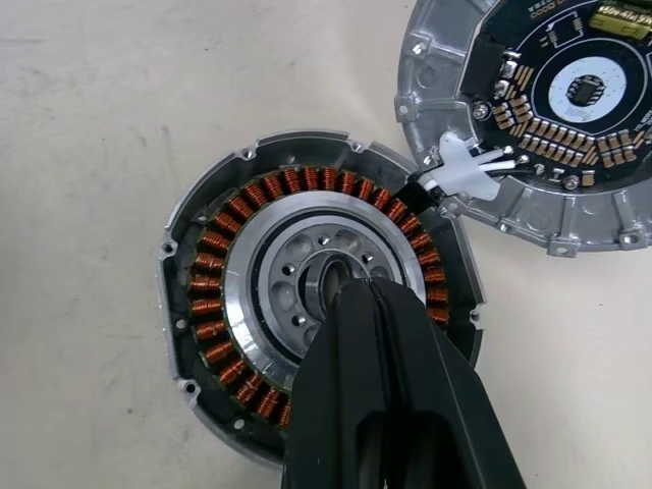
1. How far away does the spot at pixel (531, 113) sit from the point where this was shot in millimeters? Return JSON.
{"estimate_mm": 109}
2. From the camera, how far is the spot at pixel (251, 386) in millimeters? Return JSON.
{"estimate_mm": 103}
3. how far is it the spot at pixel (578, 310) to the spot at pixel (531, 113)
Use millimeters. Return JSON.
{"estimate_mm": 104}
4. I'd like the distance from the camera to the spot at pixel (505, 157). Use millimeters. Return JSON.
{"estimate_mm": 119}
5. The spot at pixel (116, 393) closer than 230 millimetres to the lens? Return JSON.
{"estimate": true}
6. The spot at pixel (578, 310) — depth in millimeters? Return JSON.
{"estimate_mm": 172}
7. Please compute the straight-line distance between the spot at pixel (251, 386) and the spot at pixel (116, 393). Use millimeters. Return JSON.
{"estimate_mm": 42}
